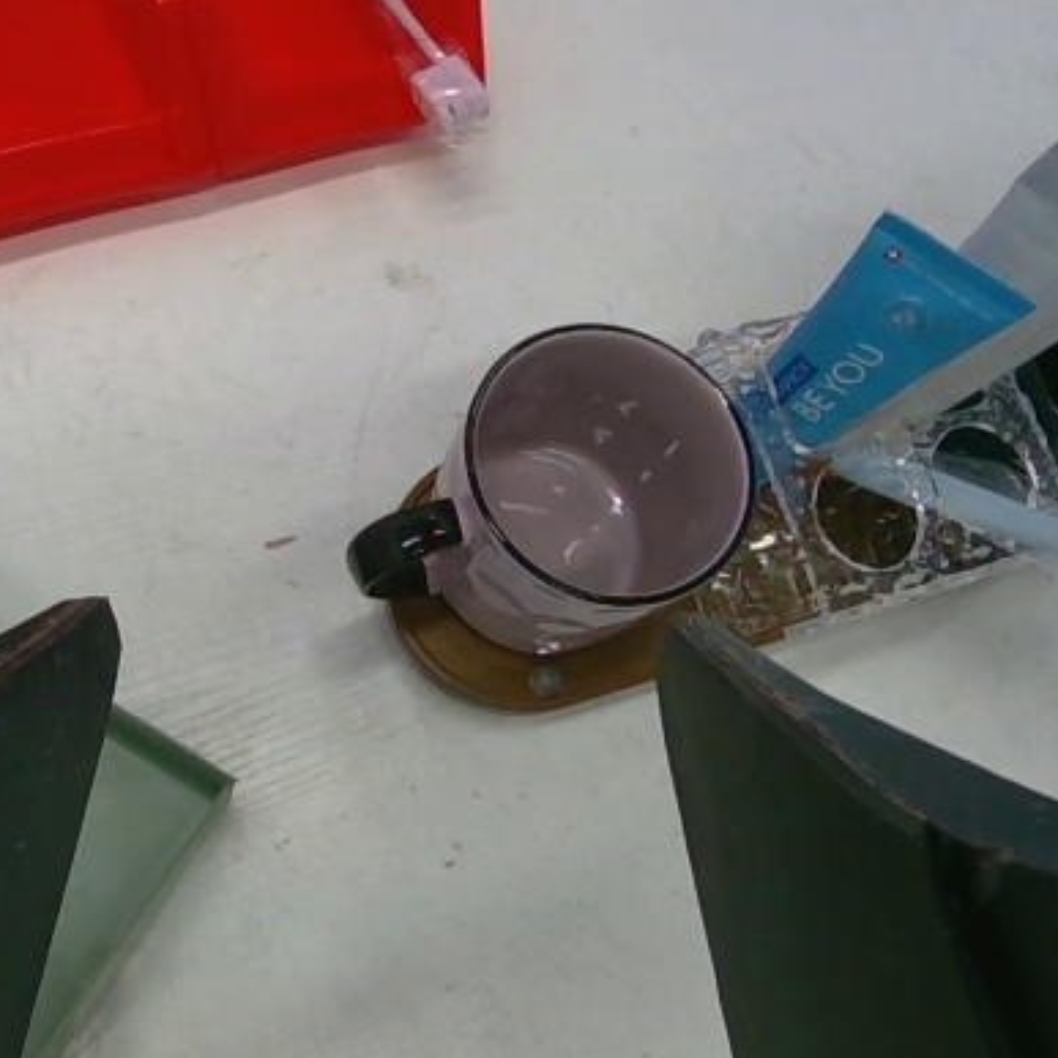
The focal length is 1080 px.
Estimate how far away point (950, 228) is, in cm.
51.6
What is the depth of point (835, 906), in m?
0.085
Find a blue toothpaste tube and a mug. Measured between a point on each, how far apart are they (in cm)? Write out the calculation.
Blue toothpaste tube: at (906, 307), depth ≈ 29.4 cm
Mug: at (591, 504), depth ≈ 39.7 cm
Difference in the image plane ≈ 8.8 cm
Depth difference = 39.7 - 29.4 = 10.3 cm
Straight-line distance = √(difference in the image plane² + depth difference²) = √(8.8² + 10.3²) = 13.5 cm
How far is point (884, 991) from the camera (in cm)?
7.6
